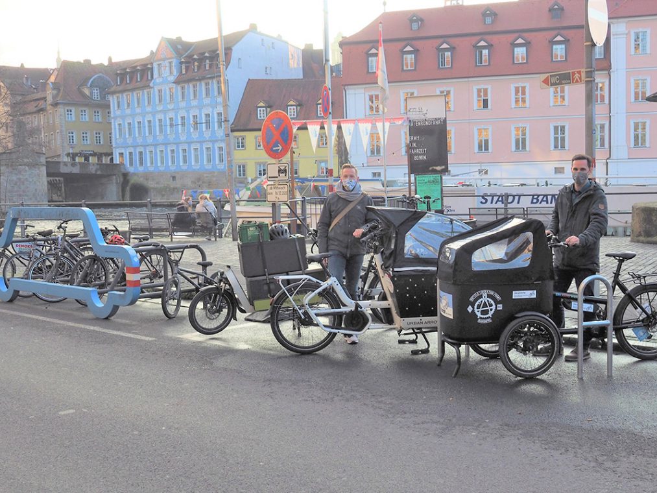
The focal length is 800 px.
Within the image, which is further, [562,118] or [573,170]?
[562,118]

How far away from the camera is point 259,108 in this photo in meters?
77.0

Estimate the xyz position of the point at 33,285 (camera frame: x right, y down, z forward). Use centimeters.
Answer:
(-417, 55, 1131)

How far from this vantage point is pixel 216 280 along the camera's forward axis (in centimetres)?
913

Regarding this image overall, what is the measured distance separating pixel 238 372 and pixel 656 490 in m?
3.88

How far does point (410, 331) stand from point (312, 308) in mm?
1068

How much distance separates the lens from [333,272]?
8.56 metres

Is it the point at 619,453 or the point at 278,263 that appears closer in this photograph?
the point at 619,453

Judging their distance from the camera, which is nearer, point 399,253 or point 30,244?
point 399,253

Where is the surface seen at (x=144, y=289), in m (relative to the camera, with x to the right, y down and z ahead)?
(-2.46, 0.58, 10.69)

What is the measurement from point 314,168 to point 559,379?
69933mm

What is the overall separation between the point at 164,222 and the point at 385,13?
155 ft

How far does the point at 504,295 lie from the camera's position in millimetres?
6584

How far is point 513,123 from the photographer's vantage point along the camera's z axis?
2420 inches

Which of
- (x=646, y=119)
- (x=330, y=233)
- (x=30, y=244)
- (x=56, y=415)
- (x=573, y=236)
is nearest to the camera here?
(x=56, y=415)

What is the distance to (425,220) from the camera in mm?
7563

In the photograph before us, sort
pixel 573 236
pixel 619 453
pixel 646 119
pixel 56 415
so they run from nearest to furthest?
pixel 619 453 < pixel 56 415 < pixel 573 236 < pixel 646 119

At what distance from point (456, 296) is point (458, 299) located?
3cm

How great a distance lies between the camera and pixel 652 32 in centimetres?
5752

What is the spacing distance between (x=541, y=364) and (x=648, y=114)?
5647 centimetres

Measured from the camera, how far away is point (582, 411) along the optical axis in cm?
574

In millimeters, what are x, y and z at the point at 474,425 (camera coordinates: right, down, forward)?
(1008, 1234, 5484)

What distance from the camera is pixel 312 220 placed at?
22648mm
